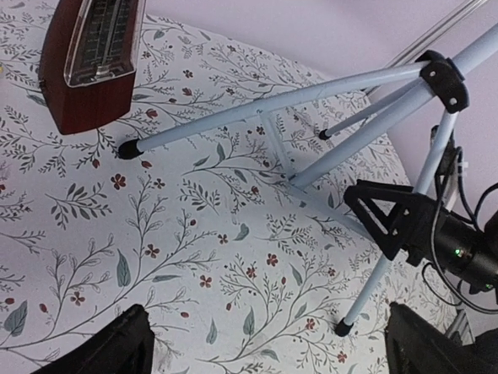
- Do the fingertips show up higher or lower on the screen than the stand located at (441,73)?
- The fingertips are lower in the frame.
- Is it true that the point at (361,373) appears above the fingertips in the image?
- No.
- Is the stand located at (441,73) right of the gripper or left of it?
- My answer: right.
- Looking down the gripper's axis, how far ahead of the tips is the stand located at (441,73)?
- It's 16.7 cm.
